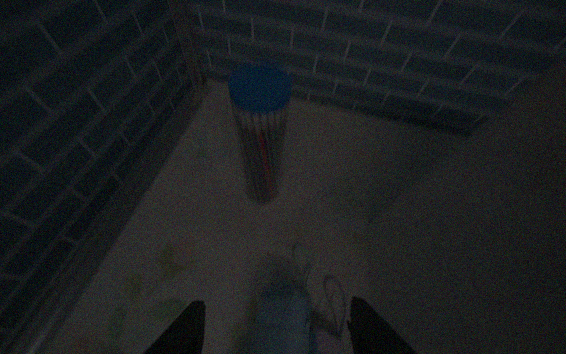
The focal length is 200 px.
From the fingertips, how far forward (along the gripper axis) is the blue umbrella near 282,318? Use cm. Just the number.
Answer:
7.6
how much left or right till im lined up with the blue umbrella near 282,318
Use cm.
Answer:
right 0.6
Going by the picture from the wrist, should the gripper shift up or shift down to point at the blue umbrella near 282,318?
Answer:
down
